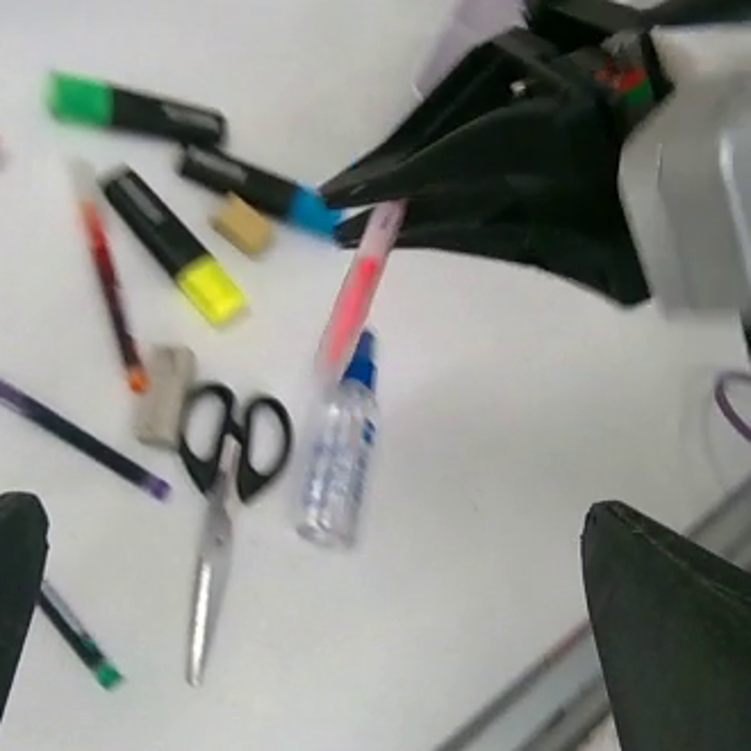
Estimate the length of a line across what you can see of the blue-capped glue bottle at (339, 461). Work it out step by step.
Actual size ~ 12.6 cm
Edge pixels: (323, 545), (365, 333)
Apparent size = sqrt((365 - 323)**2 + (545 - 333)**2) = 216 px
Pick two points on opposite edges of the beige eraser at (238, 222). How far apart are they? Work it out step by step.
Actual size ~ 3.5 cm
Edge pixels: (221, 209), (268, 245)
Apparent size = sqrt((268 - 221)**2 + (245 - 209)**2) = 59 px
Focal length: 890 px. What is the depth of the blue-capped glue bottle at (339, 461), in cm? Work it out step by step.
Distance = focal length * actual size / apparent size = 890 * 12.6 / 216 = 51.9 cm
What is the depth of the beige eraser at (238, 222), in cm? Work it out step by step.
Distance = focal length * actual size / apparent size = 890 * 3.5 / 59 = 52.8 cm
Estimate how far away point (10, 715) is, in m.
0.398
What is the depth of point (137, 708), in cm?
42.0
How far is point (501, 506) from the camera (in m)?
0.540
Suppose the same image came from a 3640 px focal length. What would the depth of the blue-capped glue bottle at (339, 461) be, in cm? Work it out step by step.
Distance = focal length * actual size / apparent size = 3640 * 12.6 / 216 = 212.3 cm
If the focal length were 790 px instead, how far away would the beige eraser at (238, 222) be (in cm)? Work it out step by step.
Distance = focal length * actual size / apparent size = 790 * 3.5 / 59 = 46.9 cm
